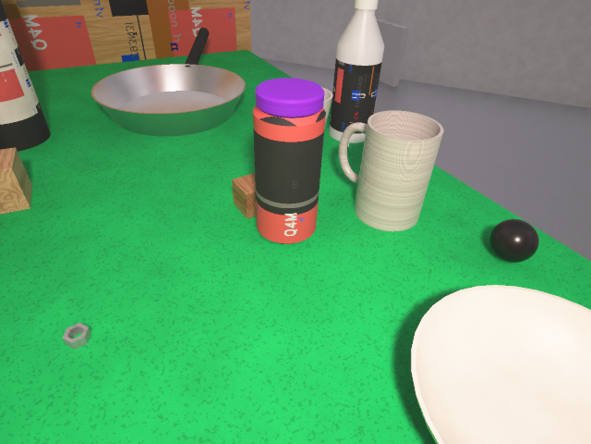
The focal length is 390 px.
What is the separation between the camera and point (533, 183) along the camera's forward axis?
5.776ft

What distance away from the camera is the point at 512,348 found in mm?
299

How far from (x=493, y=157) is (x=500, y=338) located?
6.204 ft

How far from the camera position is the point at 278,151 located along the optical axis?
330 millimetres

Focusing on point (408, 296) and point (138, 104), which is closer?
point (408, 296)

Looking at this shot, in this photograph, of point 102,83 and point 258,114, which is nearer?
point 258,114

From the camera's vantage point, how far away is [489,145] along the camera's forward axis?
2.056 meters

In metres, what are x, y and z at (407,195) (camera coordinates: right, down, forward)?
(0.114, -0.027, 0.395)

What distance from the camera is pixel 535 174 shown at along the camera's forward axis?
1829 millimetres

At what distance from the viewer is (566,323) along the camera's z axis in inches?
11.58

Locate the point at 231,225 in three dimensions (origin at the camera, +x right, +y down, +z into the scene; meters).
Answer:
(-0.070, 0.004, 0.421)

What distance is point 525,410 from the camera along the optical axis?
26.6cm

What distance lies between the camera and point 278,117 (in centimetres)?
31.6

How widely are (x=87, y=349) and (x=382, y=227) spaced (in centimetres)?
29.7

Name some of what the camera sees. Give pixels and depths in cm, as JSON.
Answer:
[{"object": "jar", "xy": [288, 157], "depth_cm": 33.2}, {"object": "pan", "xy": [171, 95], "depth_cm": 70.9}, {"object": "ball", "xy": [513, 240], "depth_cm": 36.4}, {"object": "mug", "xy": [392, 167], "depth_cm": 37.8}]

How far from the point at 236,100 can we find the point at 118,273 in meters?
0.357

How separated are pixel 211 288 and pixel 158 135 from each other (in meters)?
0.328

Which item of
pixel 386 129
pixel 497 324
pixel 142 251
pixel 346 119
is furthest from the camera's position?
pixel 346 119
